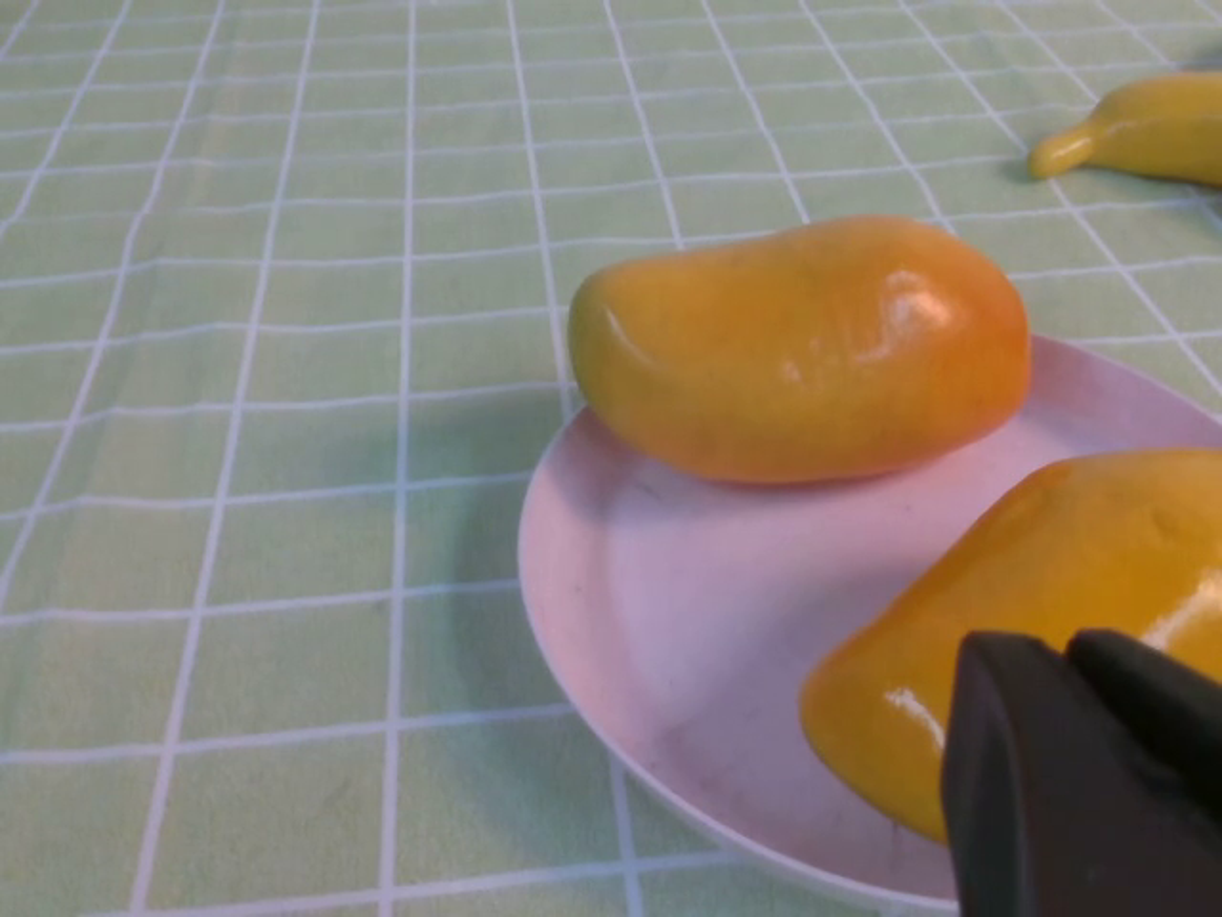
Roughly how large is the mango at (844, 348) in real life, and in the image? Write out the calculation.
Physical size ≈ 10.9 cm
Edge pixels: (587, 400), (1024, 312)
Apparent size = sqrt((1024 - 587)^2 + (400 - 312)^2) = 446 px
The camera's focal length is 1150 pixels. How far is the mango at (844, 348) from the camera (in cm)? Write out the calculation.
Depth = focal length * physical size / apparent size = 1150 * 10.9 / 446 = 28.1 cm
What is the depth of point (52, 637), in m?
0.279
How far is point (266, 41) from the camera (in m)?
0.550
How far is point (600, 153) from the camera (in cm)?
45.7
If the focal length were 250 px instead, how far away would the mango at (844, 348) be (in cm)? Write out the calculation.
Depth = focal length * physical size / apparent size = 250 * 10.9 / 446 = 6.1 cm
